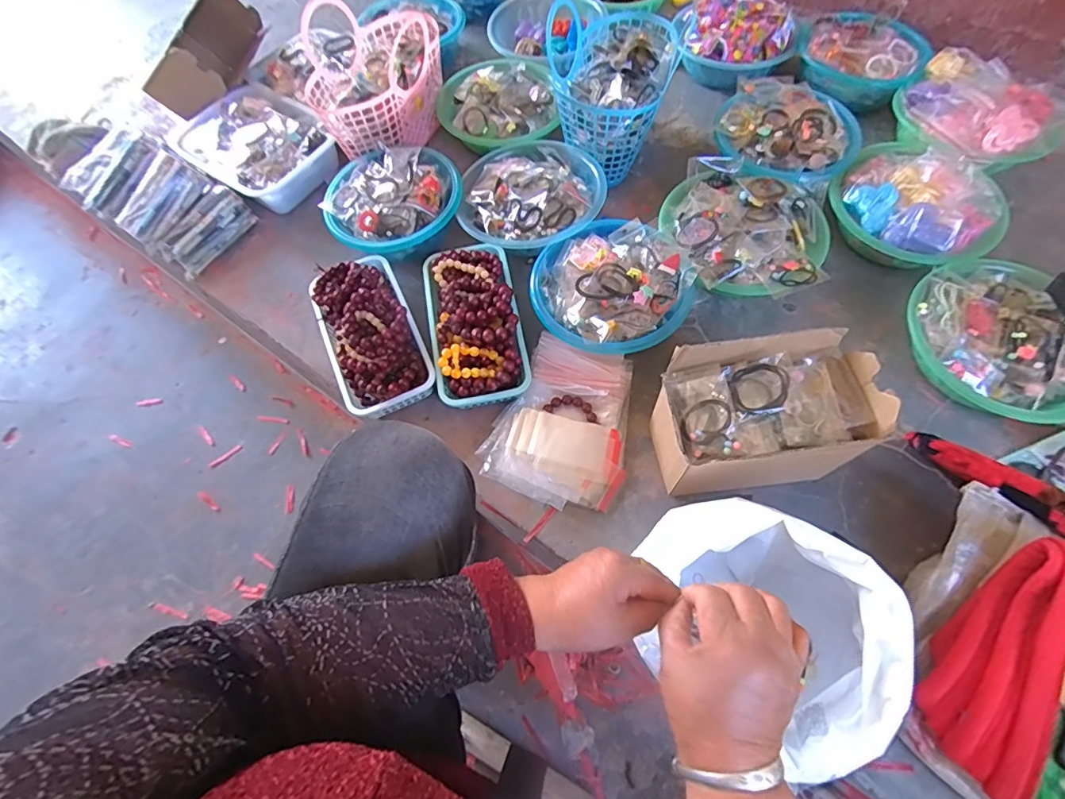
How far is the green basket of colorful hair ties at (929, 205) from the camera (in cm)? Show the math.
Opposite edges: (830, 205), (1009, 205)
Actual span ≈ 27.1 cm
Apparent span = 1009 - 830 = 179 px
Focal length ≈ 500 px
Distance from the camera = focal length * actual span / apparent span = 500 * 27.1 / 179 = 75.7 cm
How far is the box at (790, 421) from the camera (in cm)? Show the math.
Opposite edges: (650, 434), (900, 401)
Actual span ≈ 29.8 cm
Apparent span = sqrt((900 - 650)^2 + (434 - 401)^2) = 252 px
Distance from the camera = focal length * actual span / apparent span = 500 * 29.8 / 252 = 59.1 cm
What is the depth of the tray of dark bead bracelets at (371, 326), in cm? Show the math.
Opposite edges: (347, 261), (397, 410)
Actual span ≈ 22.6 cm
Apparent span = sqrt((397 - 347)^2 + (410 - 261)^2) = 157 px
Distance from the camera = focal length * actual span / apparent span = 500 * 22.6 / 157 = 72.0 cm
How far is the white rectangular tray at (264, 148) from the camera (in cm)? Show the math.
Opposite edges: (206, 108), (326, 183)
Actual span ≈ 25.8 cm
Apparent span = sqrt((326 - 206)^2 + (183 - 108)^2) = 142 px
Distance from the camera = focal length * actual span / apparent span = 500 * 25.8 / 142 = 90.8 cm
